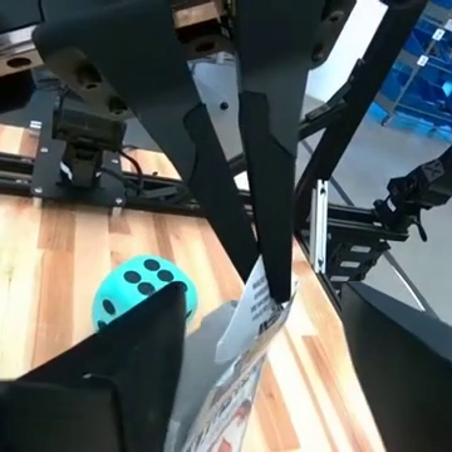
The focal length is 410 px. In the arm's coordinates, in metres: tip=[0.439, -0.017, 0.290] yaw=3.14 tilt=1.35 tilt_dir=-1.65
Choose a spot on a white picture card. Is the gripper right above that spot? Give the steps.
White picture card: at (250, 330)
Going straight down, the gripper lands at: (271, 300)
Offset right in the picture ≈ -0.005 m
Offset up in the picture ≈ -0.011 m
Picture right, in the arm's axes = (cos(yaw), sin(yaw)) = (cos(3.14), sin(3.14)) = (-1.000, 0.002)
Picture up, in the arm's axes = (-sin(yaw), cos(yaw)) = (-0.002, -1.000)
Move = offset right × picture right + offset up × picture up = -0.005 × (-1.000, 0.002) + (-0.011) × (-0.002, -1.000) = (0.005, 0.011) m
New position = tip + move = (0.439, -0.017) + (0.005, 0.011) = (0.444, -0.006) m
Length of the move = √(0.005² + 0.011²) = 0.012 m
Lined up (within 0.02 m)? 0.012 < 0.02, so yes
